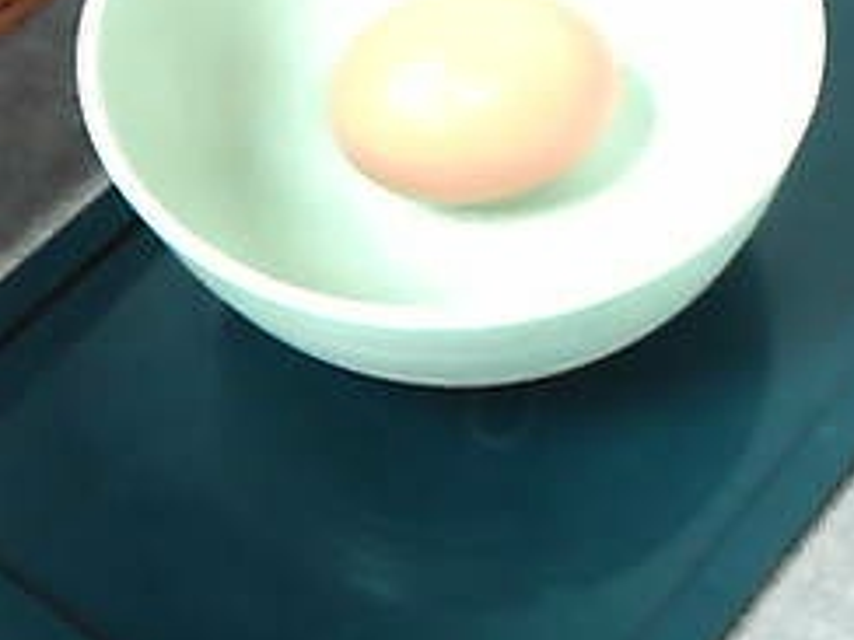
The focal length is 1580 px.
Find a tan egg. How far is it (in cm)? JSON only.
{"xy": [477, 96], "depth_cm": 31.1}
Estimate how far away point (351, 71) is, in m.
0.317
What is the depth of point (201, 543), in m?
0.302
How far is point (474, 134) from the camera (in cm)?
31.1
